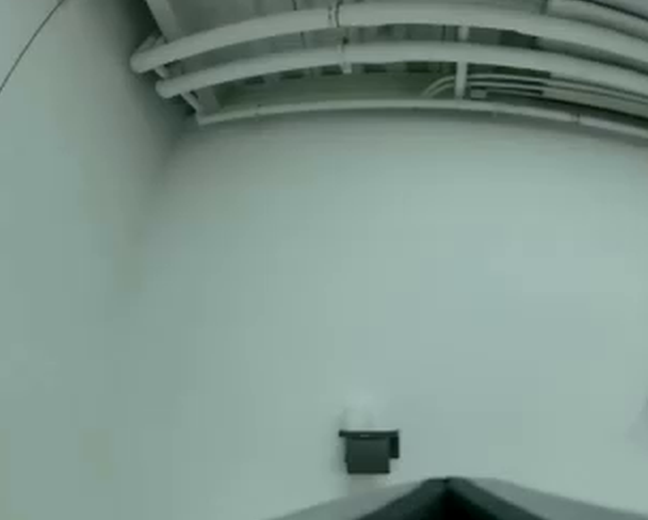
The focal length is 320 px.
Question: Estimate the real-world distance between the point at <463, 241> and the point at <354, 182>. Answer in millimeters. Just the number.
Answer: 592

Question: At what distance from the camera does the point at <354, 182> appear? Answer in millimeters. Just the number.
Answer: 1557

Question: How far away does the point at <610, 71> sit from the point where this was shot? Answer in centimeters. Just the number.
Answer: 110

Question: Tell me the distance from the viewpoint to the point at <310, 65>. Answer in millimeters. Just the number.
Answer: 1555

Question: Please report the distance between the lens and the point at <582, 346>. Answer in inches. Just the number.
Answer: 37

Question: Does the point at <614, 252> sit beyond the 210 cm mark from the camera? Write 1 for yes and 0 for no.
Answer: 0

